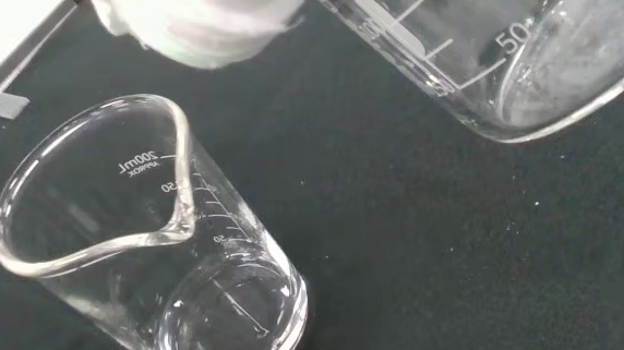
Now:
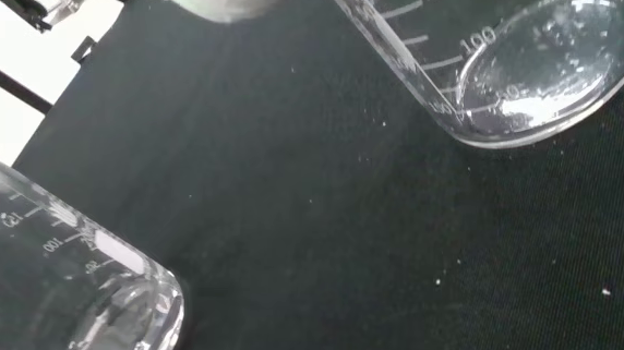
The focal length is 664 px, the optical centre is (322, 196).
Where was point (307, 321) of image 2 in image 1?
out of view
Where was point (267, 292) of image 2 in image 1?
[405, 328]
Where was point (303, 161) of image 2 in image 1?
[441, 202]
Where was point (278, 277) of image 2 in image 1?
[417, 316]
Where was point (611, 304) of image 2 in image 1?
out of view
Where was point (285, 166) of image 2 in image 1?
[419, 197]
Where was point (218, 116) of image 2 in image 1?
[331, 103]
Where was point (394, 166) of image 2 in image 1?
[548, 250]
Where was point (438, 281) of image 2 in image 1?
out of view
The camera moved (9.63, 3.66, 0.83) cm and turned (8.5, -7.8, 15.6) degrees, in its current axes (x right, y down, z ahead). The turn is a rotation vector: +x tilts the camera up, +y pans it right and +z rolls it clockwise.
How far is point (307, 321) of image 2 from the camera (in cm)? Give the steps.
Same point in image 1: out of view, so can't triangulate
Depth ≈ 19.7 cm
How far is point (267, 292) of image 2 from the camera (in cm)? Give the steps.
Same point in image 1: (405, 328)
Lens distortion: small
With the camera's turn undone = (405, 328) rotated by (-8.5, 7.8, -15.6) degrees = (552, 397)
Disparity in x = 552 - 267 = 285 px
Pixels from centre = 552 - 322 = 230 px
Depth = (focal length * move right - pixels from centre * move ahead) / disparity = (664 * 9.63 - 230 * 0.83) / 285 = (6394.32 - 190.9) / 285 = 6203.42 / 285 = 21.8 cm
